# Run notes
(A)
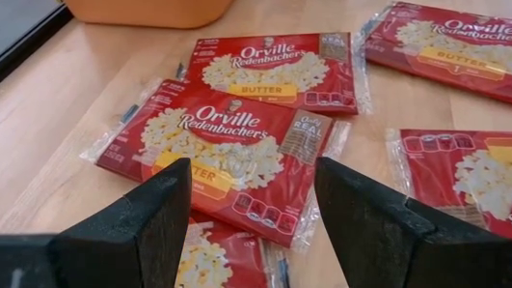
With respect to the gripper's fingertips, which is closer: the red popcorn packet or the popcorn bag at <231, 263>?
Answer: popcorn bag
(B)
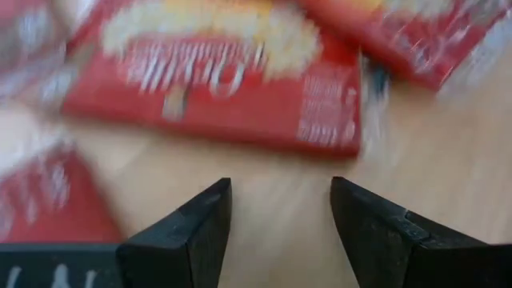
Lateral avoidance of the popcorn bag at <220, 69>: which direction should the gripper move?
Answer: right
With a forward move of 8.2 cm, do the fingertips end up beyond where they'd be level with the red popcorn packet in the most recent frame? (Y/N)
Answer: Y
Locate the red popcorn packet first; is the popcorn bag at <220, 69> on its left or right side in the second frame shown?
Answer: left
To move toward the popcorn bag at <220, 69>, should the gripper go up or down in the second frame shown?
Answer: up
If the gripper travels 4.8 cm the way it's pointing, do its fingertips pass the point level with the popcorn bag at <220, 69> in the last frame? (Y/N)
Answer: Y
